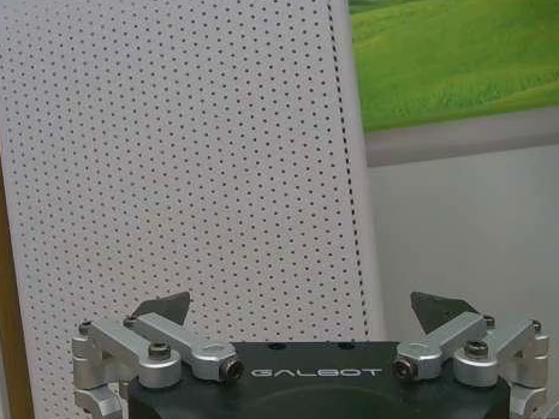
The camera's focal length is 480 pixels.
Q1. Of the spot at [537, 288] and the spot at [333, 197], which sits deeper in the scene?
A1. the spot at [537, 288]

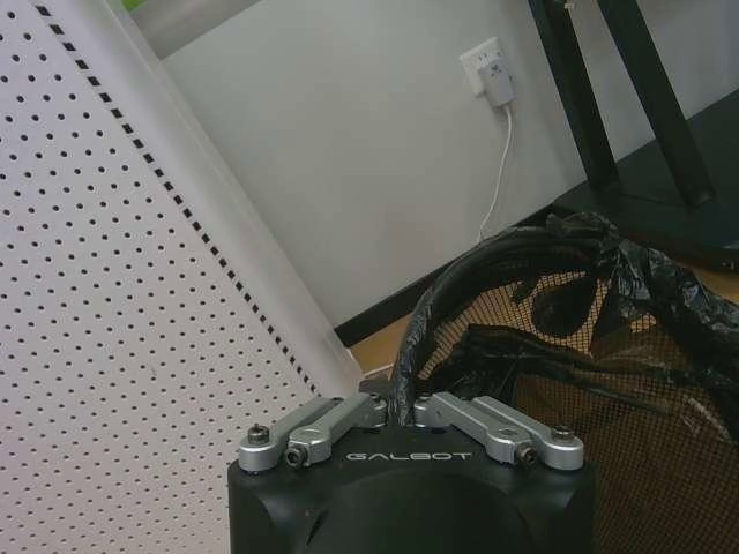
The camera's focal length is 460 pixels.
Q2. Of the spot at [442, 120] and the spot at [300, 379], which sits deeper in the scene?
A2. the spot at [442, 120]

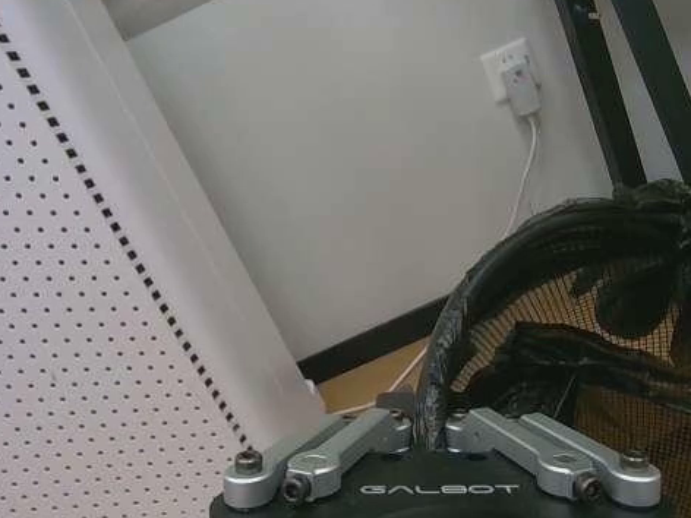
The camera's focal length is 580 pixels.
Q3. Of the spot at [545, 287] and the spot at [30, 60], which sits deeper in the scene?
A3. the spot at [30, 60]

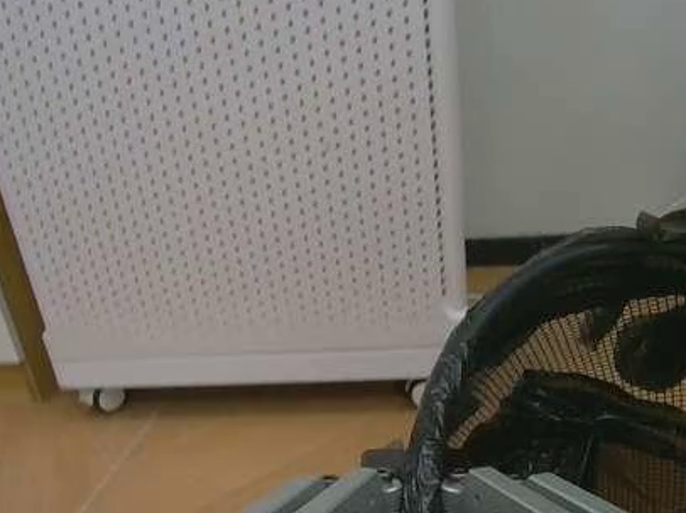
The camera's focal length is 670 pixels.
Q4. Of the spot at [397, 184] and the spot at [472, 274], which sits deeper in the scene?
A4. the spot at [472, 274]

